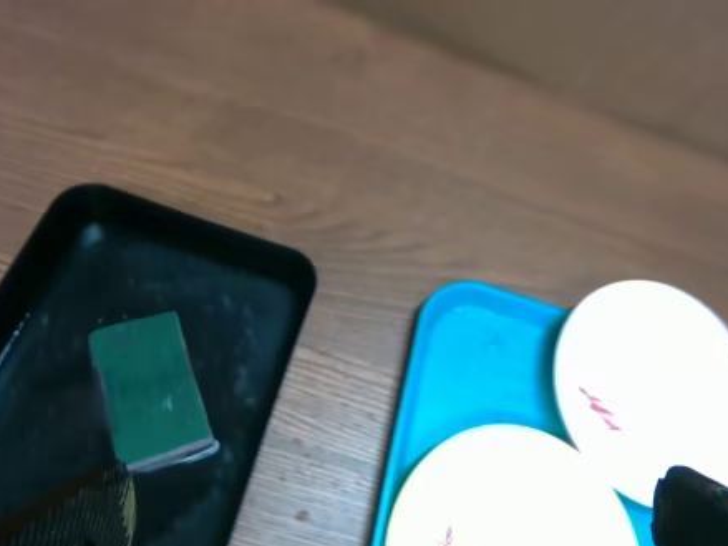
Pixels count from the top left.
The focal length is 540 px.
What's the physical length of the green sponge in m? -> 0.095m.
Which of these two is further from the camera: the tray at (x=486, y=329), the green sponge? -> The tray is the more distant one.
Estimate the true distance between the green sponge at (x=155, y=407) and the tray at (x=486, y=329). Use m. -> Estimated: 0.255m.
